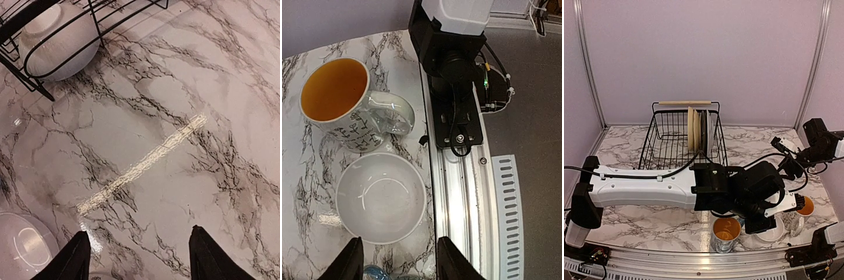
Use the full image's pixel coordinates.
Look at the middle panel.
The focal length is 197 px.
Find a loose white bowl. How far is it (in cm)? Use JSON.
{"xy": [381, 197], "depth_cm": 27.2}
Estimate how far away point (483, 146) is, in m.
0.270
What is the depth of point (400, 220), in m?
0.258
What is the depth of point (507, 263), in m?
0.213
